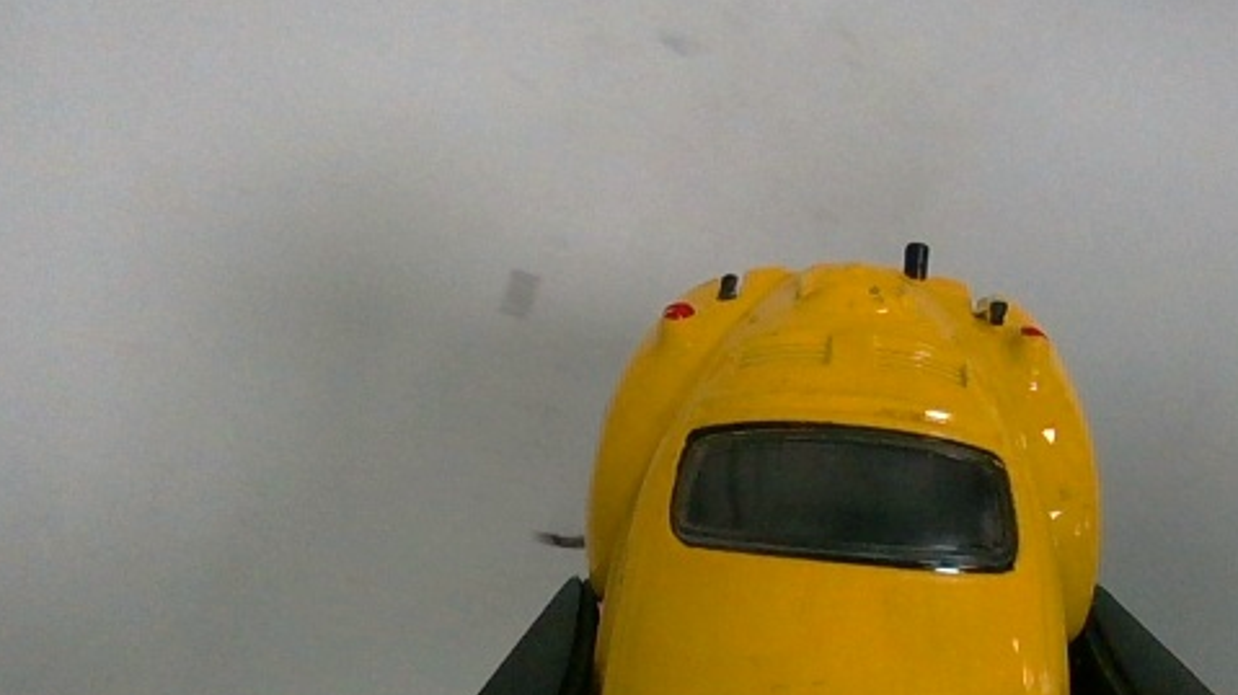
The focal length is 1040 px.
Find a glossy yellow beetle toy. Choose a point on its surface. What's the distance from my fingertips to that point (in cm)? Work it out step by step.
Where the fingertips would meet: pixel (797, 589), depth: about 10.2 cm
Glossy yellow beetle toy: pixel (843, 510), depth: about 7.6 cm
Ahead = object depth - fingertip depth = 7.6 - 10.2 = -2.6 cm
Right of the fingertips: about 0.1 cm
Down from the fingertips: about -1.1 cm
Total distance = sqrt(ahead^2 + right^2 + down^2) = sqrt((-2.6)^2 + 0.1^2 + (-1.1)^2) = 2.8 cm
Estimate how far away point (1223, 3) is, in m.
0.191
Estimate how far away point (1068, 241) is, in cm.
18.6
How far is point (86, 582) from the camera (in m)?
0.212
